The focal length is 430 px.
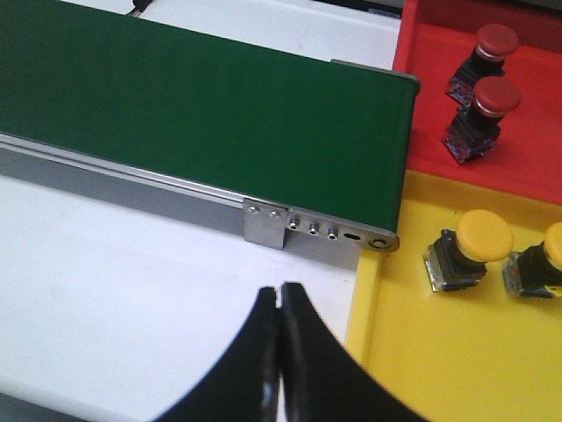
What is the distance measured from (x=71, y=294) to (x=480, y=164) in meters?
0.370

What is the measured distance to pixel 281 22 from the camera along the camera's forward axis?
0.502 metres

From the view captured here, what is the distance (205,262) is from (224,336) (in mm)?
61

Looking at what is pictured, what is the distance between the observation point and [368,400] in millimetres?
65

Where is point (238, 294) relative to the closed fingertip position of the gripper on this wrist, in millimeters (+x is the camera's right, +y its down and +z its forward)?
(-34, 41, 224)

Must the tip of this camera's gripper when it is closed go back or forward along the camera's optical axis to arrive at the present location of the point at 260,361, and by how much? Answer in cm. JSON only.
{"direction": "back", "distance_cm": 3.9}

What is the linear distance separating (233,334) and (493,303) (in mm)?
204

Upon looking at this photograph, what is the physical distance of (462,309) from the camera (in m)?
0.338

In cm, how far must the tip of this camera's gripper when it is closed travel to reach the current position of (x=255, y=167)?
20.8

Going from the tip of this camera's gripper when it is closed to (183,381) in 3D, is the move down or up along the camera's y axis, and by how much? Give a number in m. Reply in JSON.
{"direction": "down", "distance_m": 0.095}

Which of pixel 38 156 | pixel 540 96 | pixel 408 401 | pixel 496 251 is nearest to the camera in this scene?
pixel 496 251

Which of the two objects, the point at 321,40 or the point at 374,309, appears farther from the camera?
the point at 321,40

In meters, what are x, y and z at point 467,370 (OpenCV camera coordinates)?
(0.137, 0.122, 0.316)

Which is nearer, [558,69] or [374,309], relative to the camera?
[374,309]

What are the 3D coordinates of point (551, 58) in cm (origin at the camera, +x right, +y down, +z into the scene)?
(30.4, -15.8, 48.4)

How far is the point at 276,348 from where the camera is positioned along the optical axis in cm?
8.5

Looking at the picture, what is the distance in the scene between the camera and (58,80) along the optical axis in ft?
1.140

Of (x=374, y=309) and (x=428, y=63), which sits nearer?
(x=374, y=309)

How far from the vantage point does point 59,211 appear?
369 millimetres

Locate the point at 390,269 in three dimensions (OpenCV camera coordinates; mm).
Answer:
(91, 56, 352)

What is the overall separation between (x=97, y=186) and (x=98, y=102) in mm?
80

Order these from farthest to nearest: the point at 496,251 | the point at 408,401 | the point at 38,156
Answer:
1. the point at 38,156
2. the point at 408,401
3. the point at 496,251

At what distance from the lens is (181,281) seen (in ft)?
1.126

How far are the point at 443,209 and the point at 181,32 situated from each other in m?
0.277

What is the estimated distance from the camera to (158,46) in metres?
0.372

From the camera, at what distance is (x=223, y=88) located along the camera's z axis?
35.2 cm

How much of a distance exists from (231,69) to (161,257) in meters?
0.166
